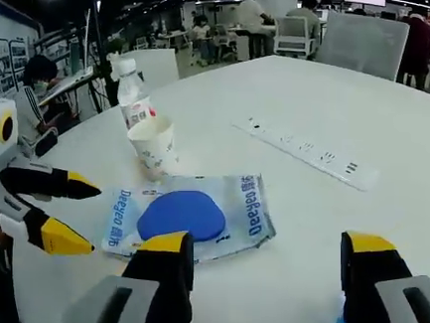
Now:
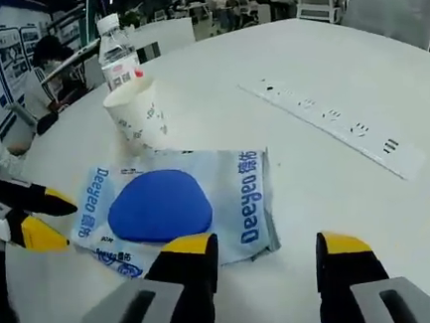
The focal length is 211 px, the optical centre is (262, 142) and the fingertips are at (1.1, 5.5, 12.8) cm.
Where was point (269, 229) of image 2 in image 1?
[268, 224]
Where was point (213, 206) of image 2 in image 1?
[225, 214]
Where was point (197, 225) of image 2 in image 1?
[214, 228]
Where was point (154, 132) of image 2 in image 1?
[170, 162]
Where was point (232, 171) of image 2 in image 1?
[237, 190]
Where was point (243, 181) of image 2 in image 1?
[246, 196]
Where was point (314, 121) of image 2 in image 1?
[293, 153]
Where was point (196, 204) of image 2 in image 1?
[212, 214]
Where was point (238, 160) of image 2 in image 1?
[241, 182]
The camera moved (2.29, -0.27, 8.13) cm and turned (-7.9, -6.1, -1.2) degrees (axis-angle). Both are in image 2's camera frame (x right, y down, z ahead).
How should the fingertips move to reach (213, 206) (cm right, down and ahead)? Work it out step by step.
In image 1: (225, 214)
Lens distortion: small
With the camera's turn undone = (225, 214) rotated by (7.9, 6.1, 1.2) degrees = (248, 182)
Parallax in x = 248 - 213 = 35 px
Pixels from centre = 248 - 262 = -14 px
Depth = (focal length * move right - pixels from centre * move ahead) / parallax = (211 * 2.29 - (-14) * 8.13) / 35 = (483.19 - (-113.82)) / 35 = 597.01 / 35 = 17.1 cm
Right of the camera: about -4.3 cm
Down from the camera: about 5.4 cm
From the fingertips = (right, down, depth) - fingertips = (-4.3, 5.4, 17.1) - (1.1, 5.5, 12.8) = (-5.4, -0.1, 4.3) cm
Between the fingers? no
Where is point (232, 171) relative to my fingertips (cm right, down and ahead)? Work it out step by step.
In image 1: (237, 190)
Lens distortion: small
With the camera's turn undone = (237, 190) rotated by (7.9, 6.1, 1.2) degrees = (259, 160)
Parallax in x = 259 - 232 = 27 px
Pixels from centre = 259 - 262 = -3 px
Depth = (focal length * move right - pixels from centre * move ahead) / parallax = (211 * 2.29 - (-3) * 8.13) / 27 = (483.19 - (-24.39)) / 27 = 507.58 / 27 = 18.8 cm
Right of the camera = (x - centre x) * depth / focal length = (232 - 262) * 18.8 / 211 = -2.7 cm
Down from the camera = (y - centre y) * depth / focal length = (171 - 142) * 18.8 / 211 = 2.6 cm
From the fingertips = (right, down, depth) - fingertips = (-2.7, 2.6, 18.8) - (1.1, 5.5, 12.8) = (-3.8, -2.9, 6.0) cm
Between the fingers? no
